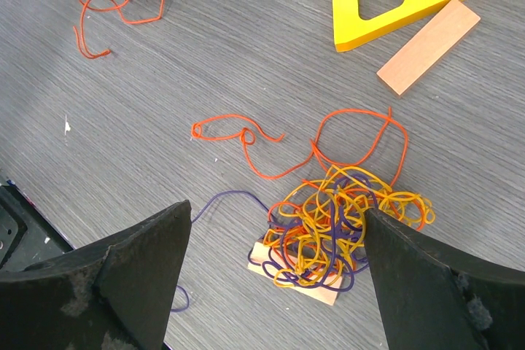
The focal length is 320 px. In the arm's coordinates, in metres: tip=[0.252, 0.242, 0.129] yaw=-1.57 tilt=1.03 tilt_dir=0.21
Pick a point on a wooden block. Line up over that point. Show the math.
Wooden block: pixel (454, 21)
Going straight down, the gripper lands at: (319, 212)
Offset right in the image ≈ 0.101 m
Offset up in the image ≈ 0.137 m
Image right, in the arm's axes = (cos(yaw), sin(yaw)) = (cos(-1.57), sin(-1.57)) = (0.001, -1.000)
Image up, in the arm's axes = (-sin(yaw), cos(yaw)) = (1.000, 0.001)
Move = offset right × image right + offset up × image up = 0.101 × (0.001, -1.000) + 0.137 × (1.000, 0.001) = (0.137, -0.101) m
Target = tip + move = (0.252, 0.242) + (0.137, -0.101) = (0.389, 0.141) m
Distance to move = √(0.137² + (-0.101)²) = 0.170 m
Lined up to begin with (within 0.02 m)? 0.170 ≥ 0.02, so no
